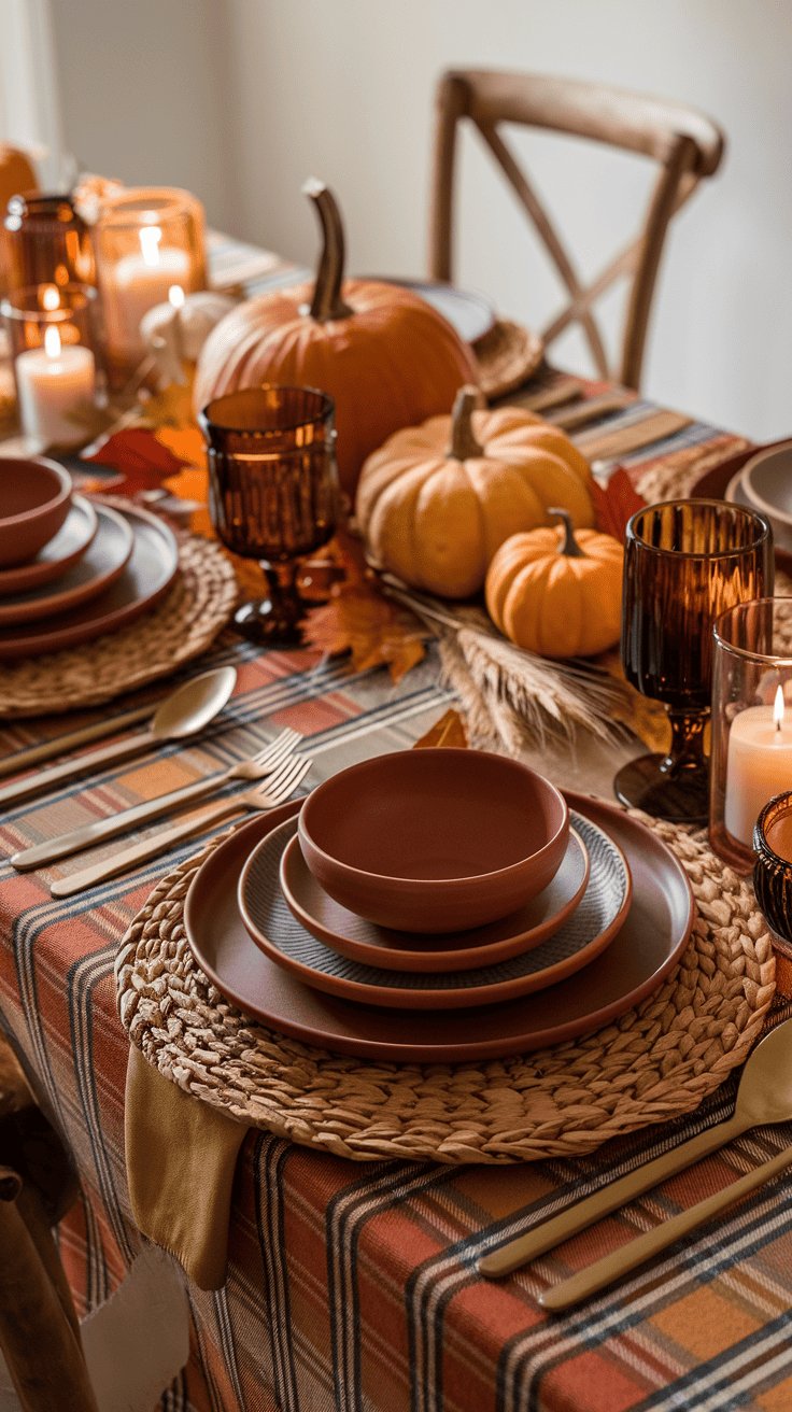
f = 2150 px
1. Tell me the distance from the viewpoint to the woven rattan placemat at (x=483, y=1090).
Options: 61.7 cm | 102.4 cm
102.4 cm
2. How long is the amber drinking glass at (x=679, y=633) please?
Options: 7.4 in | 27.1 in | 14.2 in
7.4 in
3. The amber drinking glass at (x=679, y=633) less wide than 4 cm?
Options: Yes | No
No
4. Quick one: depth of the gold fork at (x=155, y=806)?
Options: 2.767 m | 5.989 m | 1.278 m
1.278 m
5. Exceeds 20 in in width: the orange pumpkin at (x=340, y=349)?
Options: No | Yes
No
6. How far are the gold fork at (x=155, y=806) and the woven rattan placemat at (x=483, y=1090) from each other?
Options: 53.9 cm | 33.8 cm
33.8 cm
